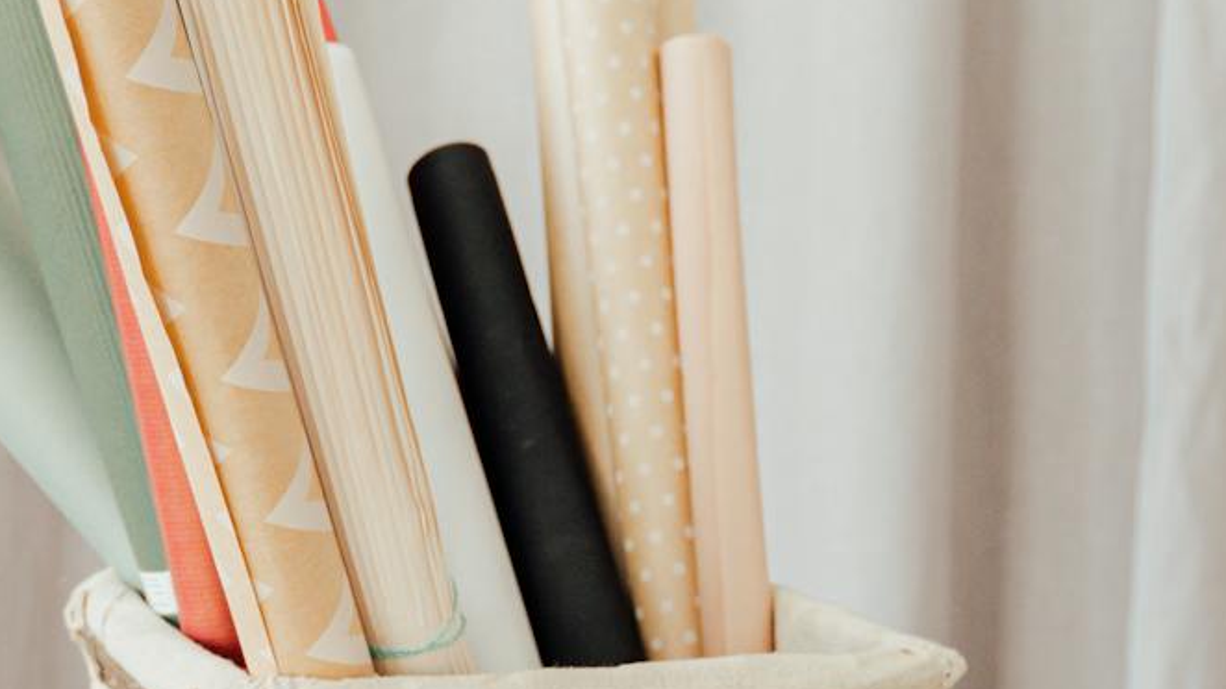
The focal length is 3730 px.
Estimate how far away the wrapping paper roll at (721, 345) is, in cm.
125.4
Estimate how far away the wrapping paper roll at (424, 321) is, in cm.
123.7
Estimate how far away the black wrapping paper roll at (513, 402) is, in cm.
125.9
